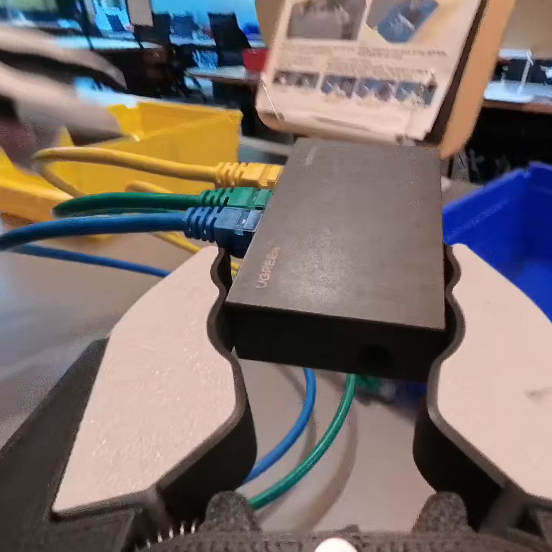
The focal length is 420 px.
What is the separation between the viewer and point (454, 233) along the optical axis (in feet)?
1.061

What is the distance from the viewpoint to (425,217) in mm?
119

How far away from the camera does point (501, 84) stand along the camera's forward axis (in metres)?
1.858

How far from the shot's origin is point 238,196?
0.501 ft

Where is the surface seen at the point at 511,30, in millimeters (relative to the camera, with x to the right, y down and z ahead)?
(884, -917, 1436)

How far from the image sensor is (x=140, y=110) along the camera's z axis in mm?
752

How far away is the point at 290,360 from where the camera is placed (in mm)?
113

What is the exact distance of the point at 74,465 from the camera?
7.1 centimetres

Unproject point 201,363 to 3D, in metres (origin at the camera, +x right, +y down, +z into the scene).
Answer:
(-0.014, 0.017, 0.086)

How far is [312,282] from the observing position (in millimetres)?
106

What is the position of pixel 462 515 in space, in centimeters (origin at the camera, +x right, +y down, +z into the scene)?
(2.6, 3.3, 5.5)

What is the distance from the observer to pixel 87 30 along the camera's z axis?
453.6 cm
